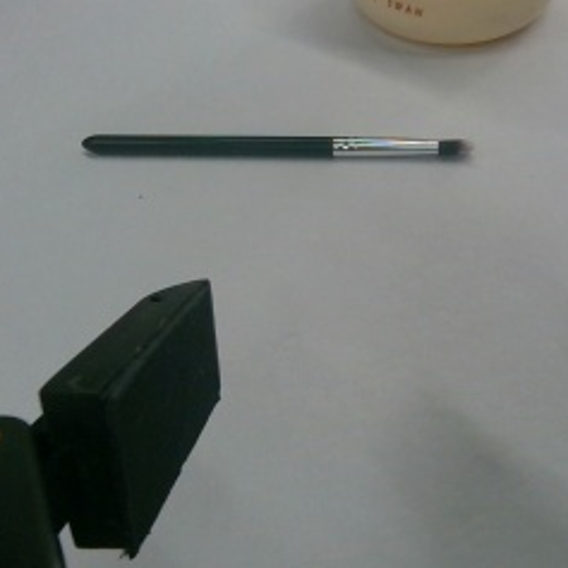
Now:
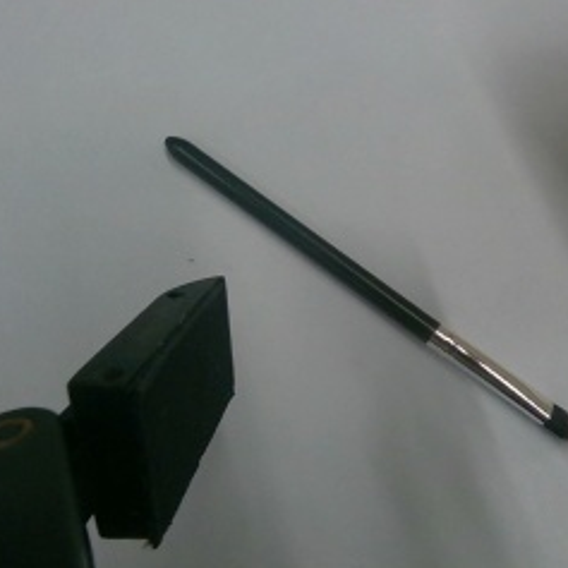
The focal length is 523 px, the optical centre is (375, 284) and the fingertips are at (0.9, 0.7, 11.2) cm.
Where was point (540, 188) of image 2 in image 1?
[351, 58]
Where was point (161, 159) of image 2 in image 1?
[83, 157]
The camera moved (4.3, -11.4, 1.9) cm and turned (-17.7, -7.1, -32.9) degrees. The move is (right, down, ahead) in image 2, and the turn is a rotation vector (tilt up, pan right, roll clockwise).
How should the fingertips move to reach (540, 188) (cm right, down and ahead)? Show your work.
Match in image 1: (351, 58)
Lens distortion: small
With the camera's turn undone = (351, 58) rotated by (17.7, 7.1, 32.9) degrees = (624, -118)
Shift in y = -118 - 188 = -306 px
Pixels from centre = -118 - 284 = -402 px
Depth = (focal length * move down - pixels from centre * move ahead) / shift = (523 * (-11.4) - (-402) * 1.9) / (-306) = (-5962.2 - (-763.8)) / (-306) = -5198.4 / (-306) = 17.0 cm
Right of the camera = (x - centre x) * depth / focal length = (540 - 375) * 17.0 / 523 = 5.4 cm
Down from the camera = (y - centre y) * depth / focal length = (188 - 284) * 17.0 / 523 = -3.1 cm
From the fingertips = (right, down, depth) - fingertips = (5.4, -3.1, 17.0) - (0.9, 0.7, 11.2) = (4.5, -3.8, 5.8) cm
Would the fingertips close on that exact spot? no
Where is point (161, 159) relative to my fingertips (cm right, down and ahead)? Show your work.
Match in image 1: (83, 157)
Lens distortion: small
With the camera's turn undone = (83, 157) rotated by (17.7, 7.1, 32.9) degrees = (292, -161)
Shift in y = -161 - 159 = -320 px
Pixels from centre = -161 - 284 = -445 px
Depth = (focal length * move down - pixels from centre * move ahead) / shift = (523 * (-11.4) - (-445) * 1.9) / (-320) = (-5962.2 - (-845.5)) / (-320) = -5116.7 / (-320) = 16.0 cm
Right of the camera = (x - centre x) * depth / focal length = (161 - 375) * 16.0 / 523 = -6.5 cm
Down from the camera = (y - centre y) * depth / focal length = (159 - 284) * 16.0 / 523 = -3.8 cm
From the fingertips = (right, down, depth) - fingertips = (-6.5, -3.8, 16.0) - (0.9, 0.7, 11.2) = (-7.4, -4.5, 4.8) cm
Would the fingertips close on that exact spot? no
